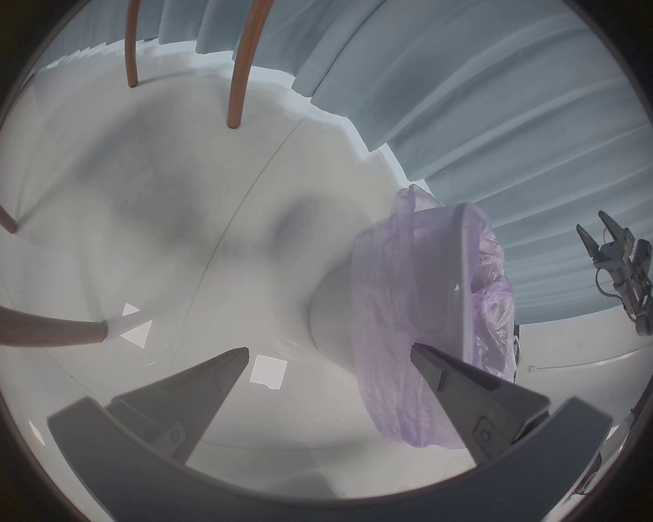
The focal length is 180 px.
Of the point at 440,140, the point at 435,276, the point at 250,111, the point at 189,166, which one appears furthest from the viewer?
the point at 440,140

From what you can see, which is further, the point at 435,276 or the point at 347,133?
the point at 347,133

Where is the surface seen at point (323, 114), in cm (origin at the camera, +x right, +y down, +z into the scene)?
(-0.8, -42.7, 42.4)

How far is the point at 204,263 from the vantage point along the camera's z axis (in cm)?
22.6

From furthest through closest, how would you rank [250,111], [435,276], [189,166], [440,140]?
[440,140], [250,111], [189,166], [435,276]

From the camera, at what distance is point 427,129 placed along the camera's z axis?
0.404 meters

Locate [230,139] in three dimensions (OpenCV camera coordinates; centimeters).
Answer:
(-18.7, -23.8, 27.6)

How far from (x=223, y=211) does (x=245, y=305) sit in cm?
15.2

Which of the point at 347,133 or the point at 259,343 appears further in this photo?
the point at 347,133

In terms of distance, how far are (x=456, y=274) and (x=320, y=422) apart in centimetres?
34.1

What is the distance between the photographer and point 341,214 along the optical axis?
1.230ft

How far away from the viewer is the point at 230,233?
252mm

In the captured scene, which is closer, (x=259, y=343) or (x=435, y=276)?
(x=435, y=276)

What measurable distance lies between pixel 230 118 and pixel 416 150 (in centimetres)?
51.4

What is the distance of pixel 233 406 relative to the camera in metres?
0.196

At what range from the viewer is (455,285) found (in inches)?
3.44

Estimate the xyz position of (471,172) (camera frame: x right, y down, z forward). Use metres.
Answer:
(0.492, -0.302, 0.456)

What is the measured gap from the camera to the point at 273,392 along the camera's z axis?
23.1cm

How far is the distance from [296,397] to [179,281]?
0.837 ft

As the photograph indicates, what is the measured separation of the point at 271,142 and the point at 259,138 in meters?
0.026

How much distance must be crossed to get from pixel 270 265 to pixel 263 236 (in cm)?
4.9

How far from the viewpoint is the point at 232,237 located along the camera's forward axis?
253 mm

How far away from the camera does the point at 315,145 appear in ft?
1.257
